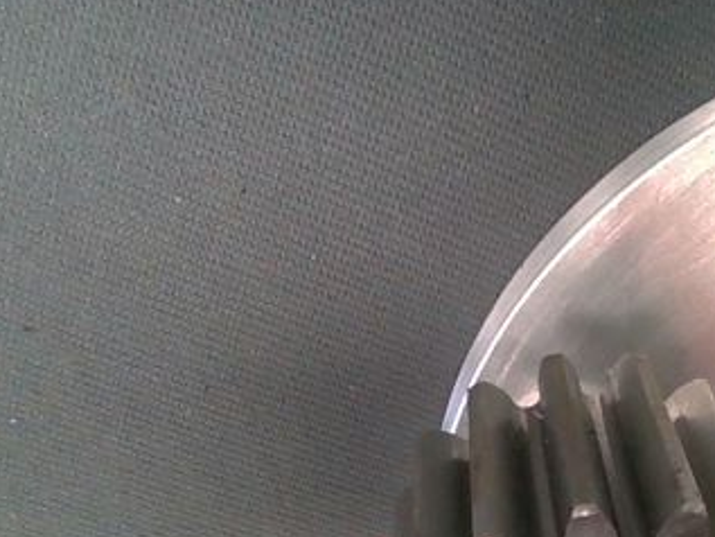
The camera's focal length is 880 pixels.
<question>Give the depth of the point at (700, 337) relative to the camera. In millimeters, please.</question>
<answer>99 millimeters</answer>
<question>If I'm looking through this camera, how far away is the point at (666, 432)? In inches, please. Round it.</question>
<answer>3 inches</answer>
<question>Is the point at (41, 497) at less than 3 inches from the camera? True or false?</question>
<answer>False</answer>
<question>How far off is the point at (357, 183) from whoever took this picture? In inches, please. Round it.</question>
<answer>4 inches</answer>
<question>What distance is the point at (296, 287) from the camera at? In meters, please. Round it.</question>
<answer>0.11 meters</answer>
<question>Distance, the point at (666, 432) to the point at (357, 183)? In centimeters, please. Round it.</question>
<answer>5 centimeters</answer>
